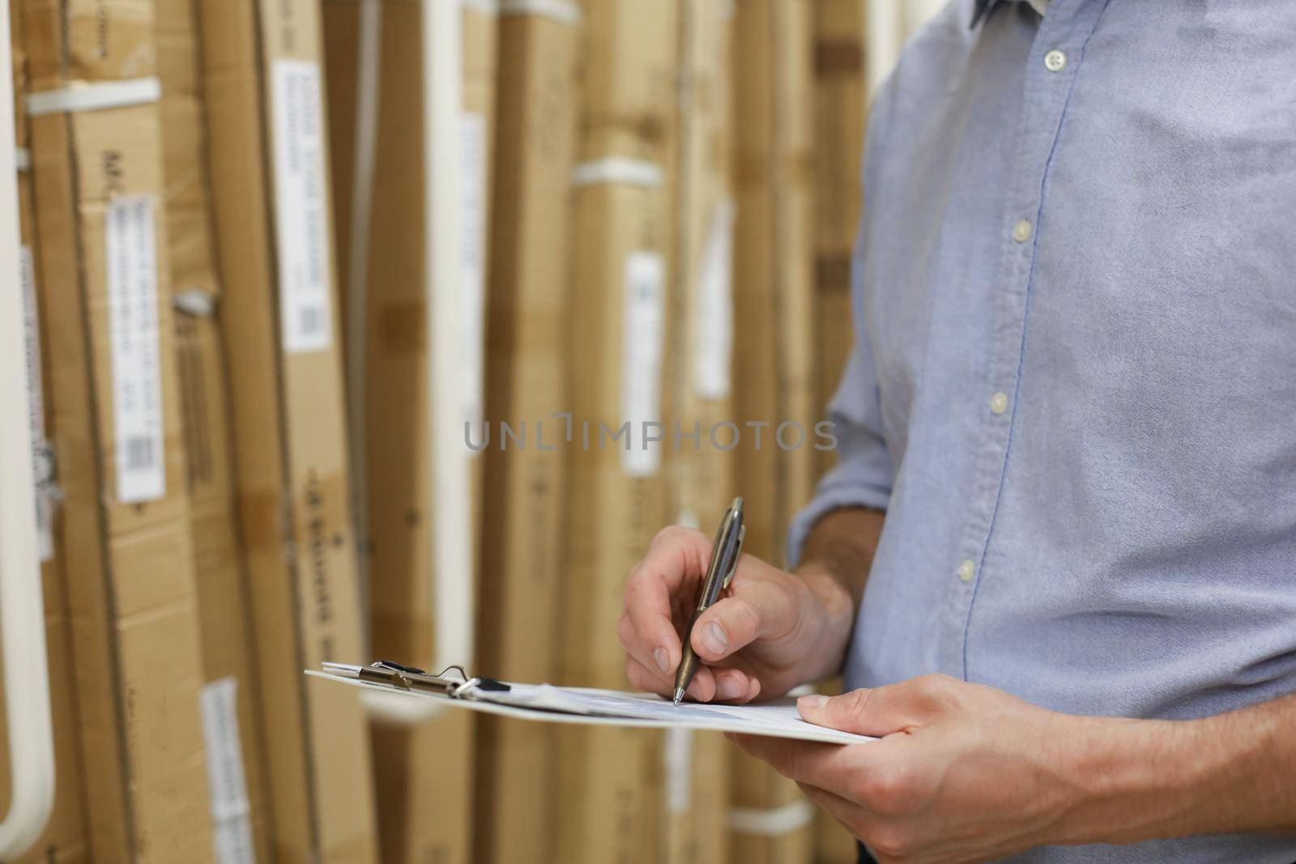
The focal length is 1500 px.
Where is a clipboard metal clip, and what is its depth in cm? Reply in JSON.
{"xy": [419, 678], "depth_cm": 78.0}
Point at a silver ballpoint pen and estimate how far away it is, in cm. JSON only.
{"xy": [713, 585], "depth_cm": 86.9}
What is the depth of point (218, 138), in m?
1.053
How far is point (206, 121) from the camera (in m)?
1.059
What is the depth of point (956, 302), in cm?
92.5
